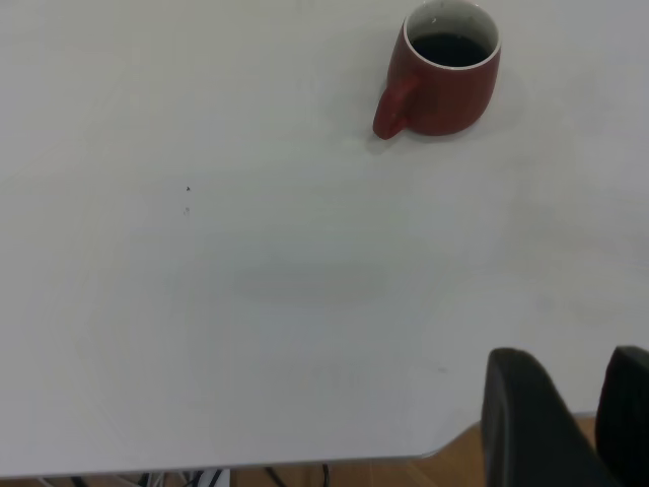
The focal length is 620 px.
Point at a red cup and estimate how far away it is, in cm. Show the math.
Position in the image: (446, 76)
Endpoints: (391, 60), (492, 88)
Size in the image = √((492 − 391)² + (88 − 60)²) = 105 px
Actual size ≈ 9.0 cm
Depth = focal length × actual size / size in the image = 620 × 9.0 / 105 = 53.1 cm
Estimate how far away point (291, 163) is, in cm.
56.1
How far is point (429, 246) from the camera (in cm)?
52.4
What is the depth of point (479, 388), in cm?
47.2
